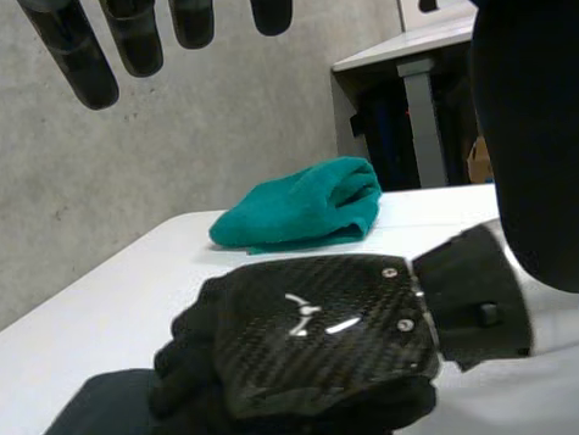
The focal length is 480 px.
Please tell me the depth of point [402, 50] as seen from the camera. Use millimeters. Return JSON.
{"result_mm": 1609}
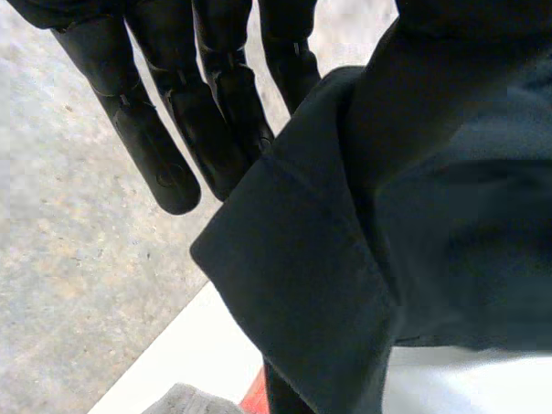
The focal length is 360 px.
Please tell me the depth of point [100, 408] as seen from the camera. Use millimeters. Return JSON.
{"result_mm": 501}
